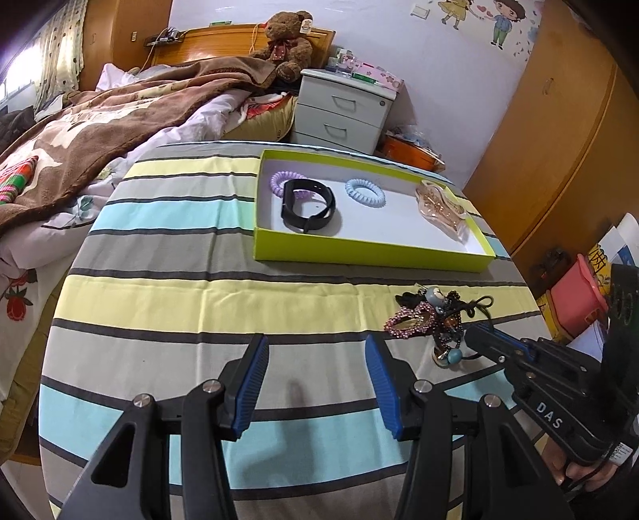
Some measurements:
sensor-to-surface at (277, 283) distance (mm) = 192
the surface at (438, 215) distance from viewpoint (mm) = 291
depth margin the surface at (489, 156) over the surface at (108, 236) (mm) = 814
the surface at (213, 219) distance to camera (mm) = 219
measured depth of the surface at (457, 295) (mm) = 219
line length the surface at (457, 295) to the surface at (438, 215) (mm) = 124
